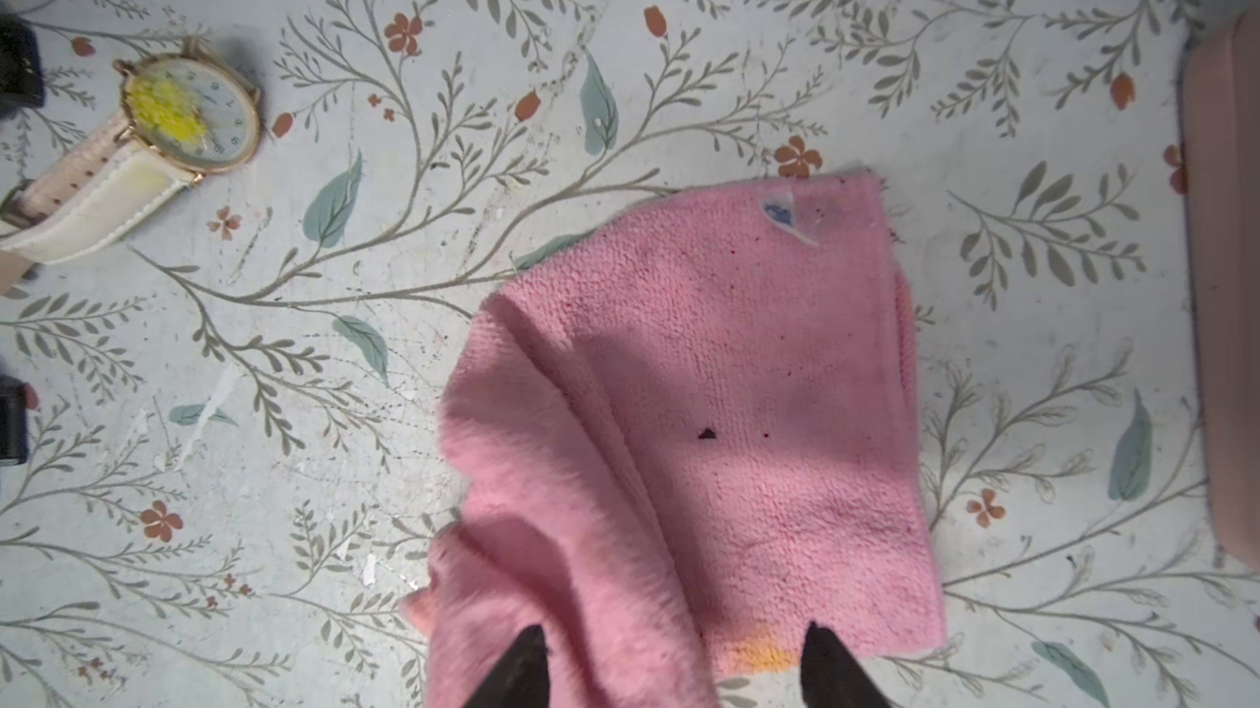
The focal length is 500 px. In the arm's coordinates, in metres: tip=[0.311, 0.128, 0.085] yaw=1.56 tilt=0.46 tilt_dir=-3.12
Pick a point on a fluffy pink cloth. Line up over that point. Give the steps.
Fluffy pink cloth: at (678, 408)
Spot straight below the gripper: (690, 531)
Error right in the image ≈ -0.004 m
Error up in the image ≈ 0.039 m
Image right, in the arm's axes = (cos(yaw), sin(yaw)) = (cos(1.56), sin(1.56)) = (0.011, 1.000)
Image up, in the arm's axes = (-sin(yaw), cos(yaw)) = (-1.000, 0.011)
Move = error right * image right + error up * image up = -0.004 * (0.011, 1.000) + 0.039 * (-1.000, 0.011) = (-0.039, -0.004) m
Goal = tip + move = (0.311, 0.128) + (-0.039, -0.004) = (0.272, 0.124) m
Length of the move = sqrt((-0.039)^2 + (-0.004)^2) = 0.039 m
Lined up already (within 0.02 m)? 0.039 >= 0.02, so no
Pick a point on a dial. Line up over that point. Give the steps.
Dial: at (201, 123)
Spot straight below the gripper: (690, 531)
Error right in the image ≈ -0.156 m
Error up in the image ≈ 0.124 m
Image right, in the arm's axes = (cos(yaw), sin(yaw)) = (cos(1.56), sin(1.56)) = (0.011, 1.000)
Image up, in the arm's axes = (-sin(yaw), cos(yaw)) = (-1.000, 0.011)
Move = error right * image right + error up * image up = -0.156 * (0.011, 1.000) + 0.124 * (-1.000, 0.011) = (-0.126, -0.155) m
Goal = tip + move = (0.311, 0.128) + (-0.126, -0.155) = (0.185, -0.027) m
Length of the move = sqrt((-0.126)^2 + (-0.155)^2) = 0.200 m
Lined up already (within 0.02 m)? 0.200 >= 0.02, so no
